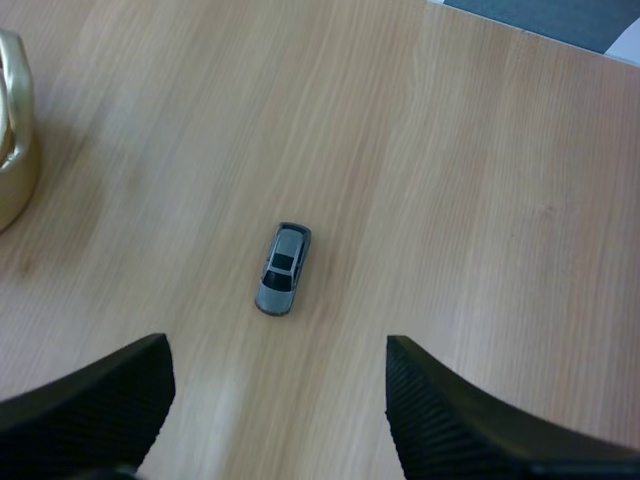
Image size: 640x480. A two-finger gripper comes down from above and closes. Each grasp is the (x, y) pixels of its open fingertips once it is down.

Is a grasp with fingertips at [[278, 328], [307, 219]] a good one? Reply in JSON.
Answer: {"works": true}

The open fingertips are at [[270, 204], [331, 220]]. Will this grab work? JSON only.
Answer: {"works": false, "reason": "misses"}

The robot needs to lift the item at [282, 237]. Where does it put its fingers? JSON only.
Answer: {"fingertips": [[252, 260], [314, 278]]}

